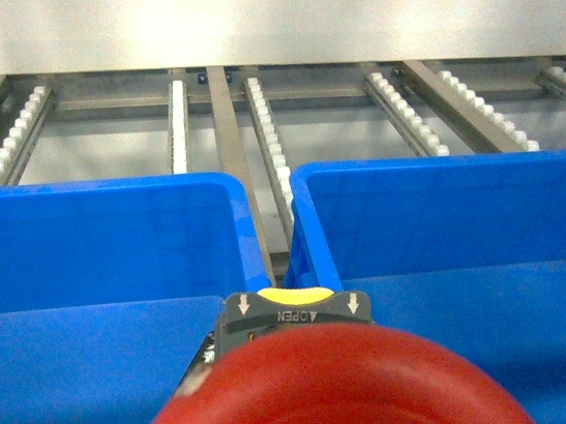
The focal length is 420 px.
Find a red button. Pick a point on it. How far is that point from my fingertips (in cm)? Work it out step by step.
Where the fingertips would meet: pixel (283, 350), depth: about 10.0 cm
Red button: pixel (340, 419), depth: about 6.9 cm
Ahead = object depth - fingertip depth = 6.9 - 10.0 = -3.1 cm
Right of the fingertips: about 0.7 cm
Down from the fingertips: about 0.4 cm
Total distance = sqrt(ahead^2 + right^2 + down^2) = sqrt((-3.1)^2 + 0.7^2 + 0.4^2) = 3.2 cm
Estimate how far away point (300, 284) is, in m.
0.337
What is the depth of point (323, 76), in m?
0.942
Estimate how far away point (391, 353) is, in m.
0.081
